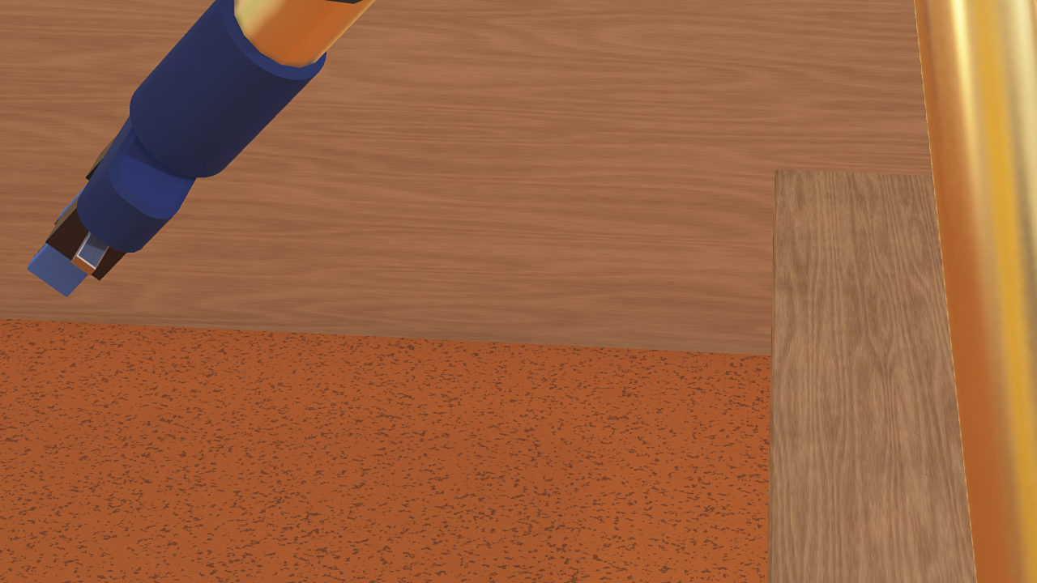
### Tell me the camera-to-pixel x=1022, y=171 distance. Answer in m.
0.73

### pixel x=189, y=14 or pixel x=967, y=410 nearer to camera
pixel x=967, y=410

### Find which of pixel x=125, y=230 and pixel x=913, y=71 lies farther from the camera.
pixel x=913, y=71

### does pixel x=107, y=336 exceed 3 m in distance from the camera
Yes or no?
yes

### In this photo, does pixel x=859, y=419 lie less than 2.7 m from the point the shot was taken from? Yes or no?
yes

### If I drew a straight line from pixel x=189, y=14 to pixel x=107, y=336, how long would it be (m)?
0.62

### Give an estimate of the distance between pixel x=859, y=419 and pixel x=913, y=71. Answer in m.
2.24

